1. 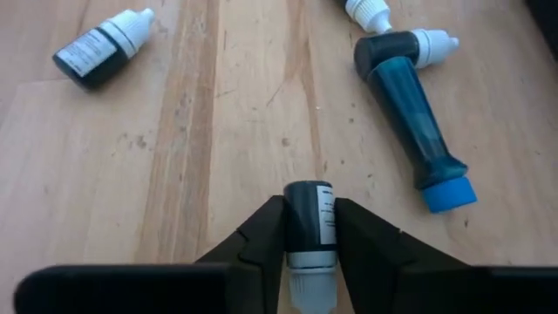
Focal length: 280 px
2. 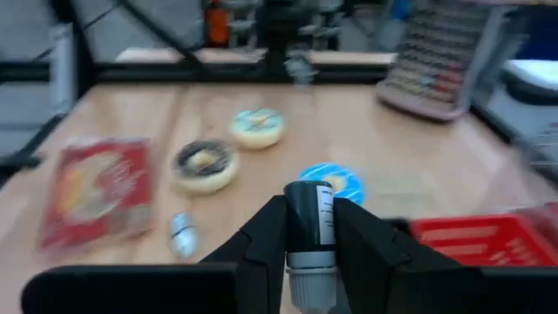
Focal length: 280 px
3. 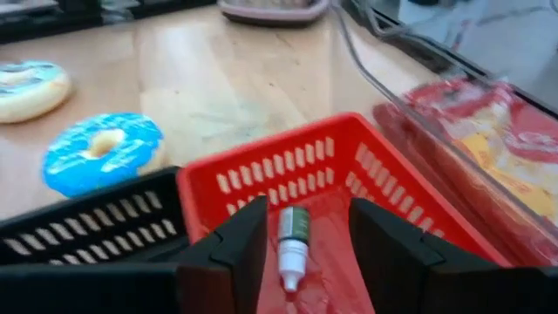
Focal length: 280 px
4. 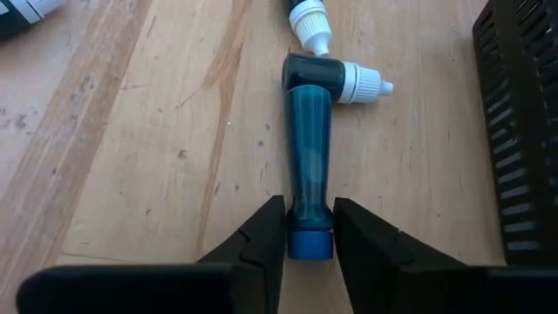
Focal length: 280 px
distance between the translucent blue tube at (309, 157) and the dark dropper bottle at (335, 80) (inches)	1.4
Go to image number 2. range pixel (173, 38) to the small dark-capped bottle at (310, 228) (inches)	20.7
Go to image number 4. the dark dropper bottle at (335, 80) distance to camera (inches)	4.5
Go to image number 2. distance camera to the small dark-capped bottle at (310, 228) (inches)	3.6
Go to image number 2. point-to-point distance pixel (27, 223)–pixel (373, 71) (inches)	24.7
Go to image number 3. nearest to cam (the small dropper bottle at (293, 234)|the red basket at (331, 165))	small dropper bottle
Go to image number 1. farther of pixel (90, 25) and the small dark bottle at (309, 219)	pixel (90, 25)
